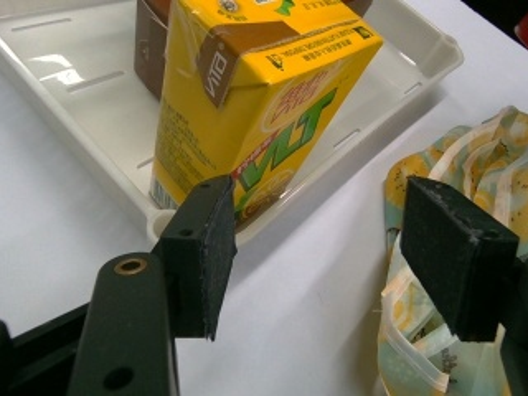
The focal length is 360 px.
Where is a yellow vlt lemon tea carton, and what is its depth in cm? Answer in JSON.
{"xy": [269, 56], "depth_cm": 9.9}
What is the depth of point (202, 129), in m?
0.12
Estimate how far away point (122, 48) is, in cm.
22.8
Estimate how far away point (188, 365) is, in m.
0.15
